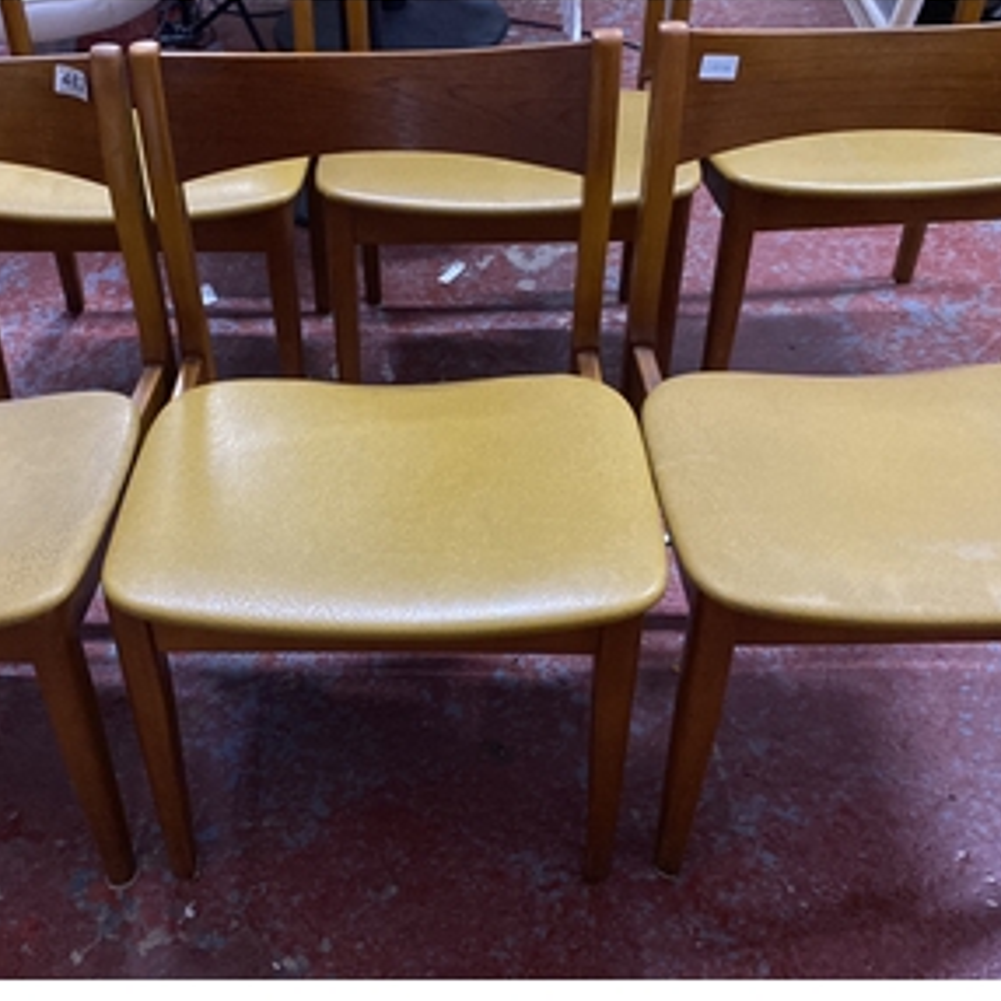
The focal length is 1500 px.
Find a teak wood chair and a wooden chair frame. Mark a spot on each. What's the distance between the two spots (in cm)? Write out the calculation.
Teak wood chair: pixel (386, 456), depth ≈ 137.4 cm
Wooden chair frame: pixel (376, 120), depth ≈ 138.2 cm
Offset in the image plane ≈ 31.0 cm
Depth offset = 138.2 - 137.4 = 0.8 cm
Straight-line distance = √(offset in the image plane² + depth offset²) = √(31.0² + 0.8²) = 31.0 cm
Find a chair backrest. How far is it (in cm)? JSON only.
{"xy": [901, 96], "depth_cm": 138.2}
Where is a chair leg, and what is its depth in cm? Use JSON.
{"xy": [159, 736], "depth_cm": 137.2}
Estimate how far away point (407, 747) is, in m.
1.61
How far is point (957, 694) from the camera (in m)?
1.64
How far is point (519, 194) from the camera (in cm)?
173.6
